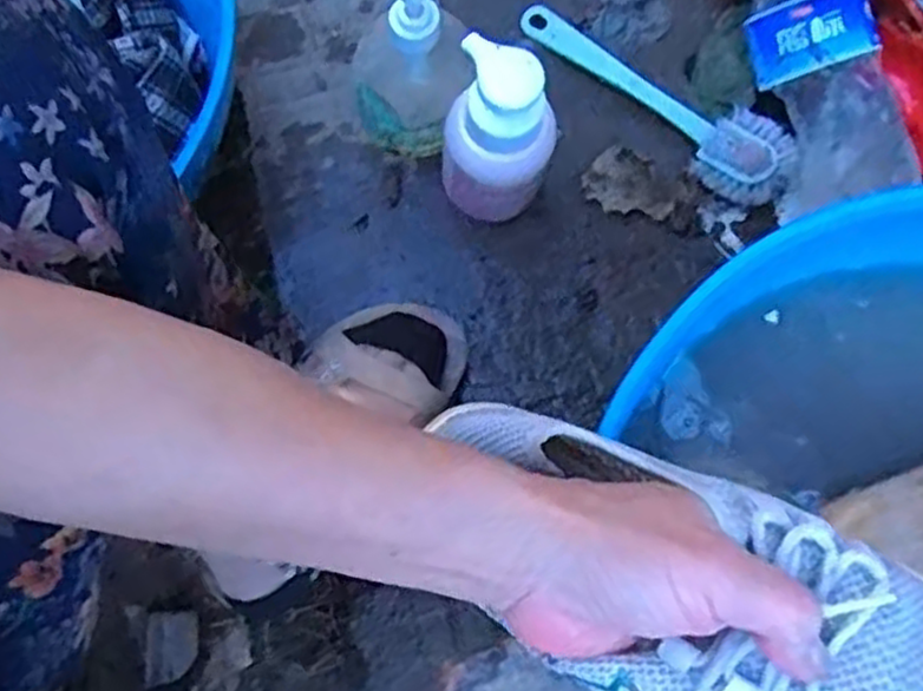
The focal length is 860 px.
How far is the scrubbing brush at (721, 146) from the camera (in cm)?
59.8
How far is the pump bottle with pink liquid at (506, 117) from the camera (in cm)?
53.0
